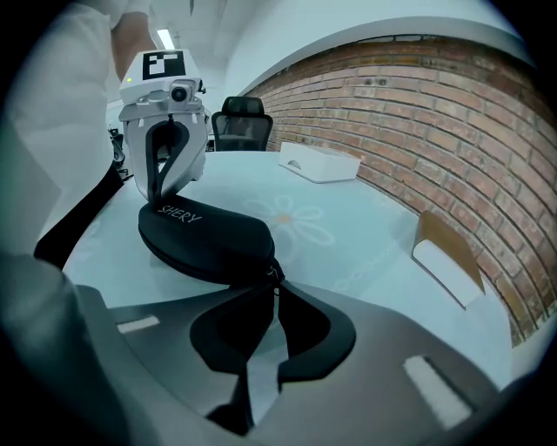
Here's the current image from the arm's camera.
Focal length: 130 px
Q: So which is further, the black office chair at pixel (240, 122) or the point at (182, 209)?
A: The black office chair at pixel (240, 122)
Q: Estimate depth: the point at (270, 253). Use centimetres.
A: About 11.7 cm
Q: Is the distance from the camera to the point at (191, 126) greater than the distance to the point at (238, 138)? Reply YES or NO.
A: NO
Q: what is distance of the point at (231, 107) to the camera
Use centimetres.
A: About 84.4 cm
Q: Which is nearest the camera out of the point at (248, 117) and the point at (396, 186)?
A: The point at (396, 186)
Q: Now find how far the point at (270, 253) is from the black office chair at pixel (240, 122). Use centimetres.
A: About 121.1 cm
